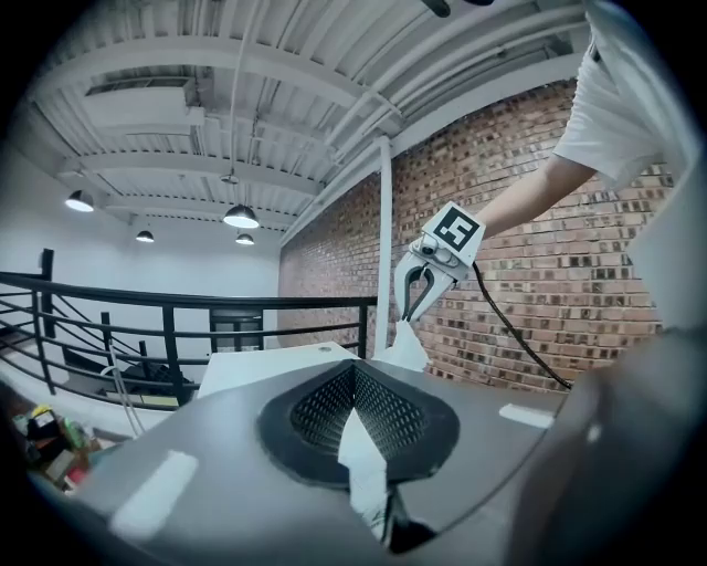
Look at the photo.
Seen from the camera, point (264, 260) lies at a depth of 5.4 metres.
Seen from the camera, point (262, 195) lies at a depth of 3.4 metres.
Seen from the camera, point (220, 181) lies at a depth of 2.6 metres.
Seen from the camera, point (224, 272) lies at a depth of 4.7 metres.
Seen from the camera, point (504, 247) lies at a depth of 0.7 metres.
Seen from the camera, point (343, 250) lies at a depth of 2.2 metres.
